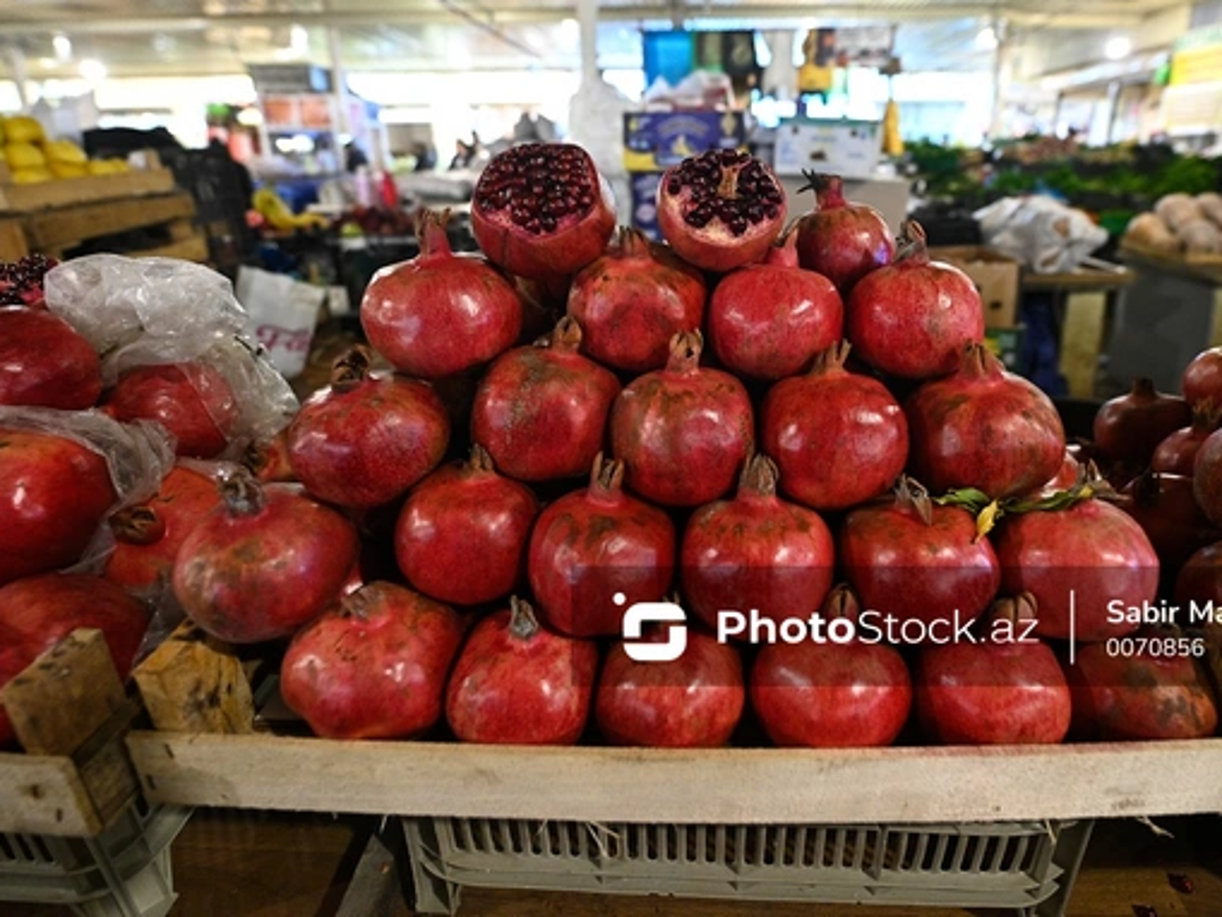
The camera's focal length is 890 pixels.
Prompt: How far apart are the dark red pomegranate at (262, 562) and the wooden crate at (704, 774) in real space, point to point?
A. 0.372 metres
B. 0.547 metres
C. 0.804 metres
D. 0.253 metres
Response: D

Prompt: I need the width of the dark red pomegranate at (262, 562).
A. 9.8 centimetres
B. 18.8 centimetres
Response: A

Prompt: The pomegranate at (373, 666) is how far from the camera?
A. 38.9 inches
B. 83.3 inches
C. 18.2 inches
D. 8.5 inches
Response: C

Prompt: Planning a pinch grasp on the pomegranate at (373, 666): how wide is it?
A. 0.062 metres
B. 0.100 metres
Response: B

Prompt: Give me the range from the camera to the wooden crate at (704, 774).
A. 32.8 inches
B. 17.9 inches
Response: B

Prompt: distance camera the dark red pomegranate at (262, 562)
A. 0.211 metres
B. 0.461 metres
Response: B

